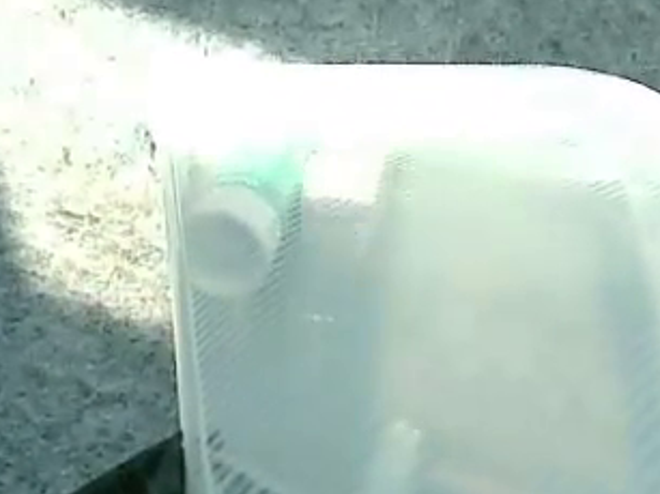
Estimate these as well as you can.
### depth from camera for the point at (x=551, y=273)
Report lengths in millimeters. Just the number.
269

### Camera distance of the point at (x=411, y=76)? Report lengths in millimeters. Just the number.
280

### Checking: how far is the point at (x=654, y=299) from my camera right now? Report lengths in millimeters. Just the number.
273

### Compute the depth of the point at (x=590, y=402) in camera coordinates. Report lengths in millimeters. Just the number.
263

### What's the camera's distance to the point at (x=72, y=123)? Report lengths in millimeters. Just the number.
265

